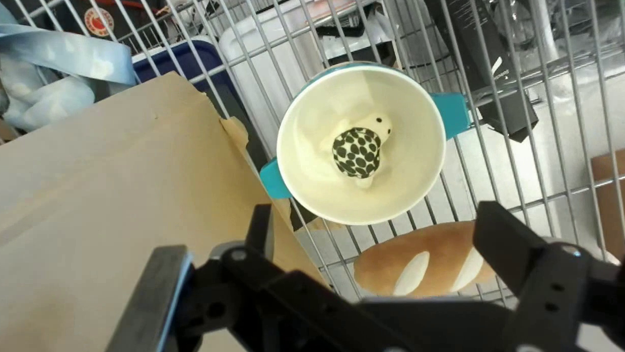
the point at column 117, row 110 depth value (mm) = 262
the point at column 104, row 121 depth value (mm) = 252
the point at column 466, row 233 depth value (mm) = 383
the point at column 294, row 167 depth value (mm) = 316
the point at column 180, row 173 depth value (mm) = 286
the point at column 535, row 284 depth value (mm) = 93
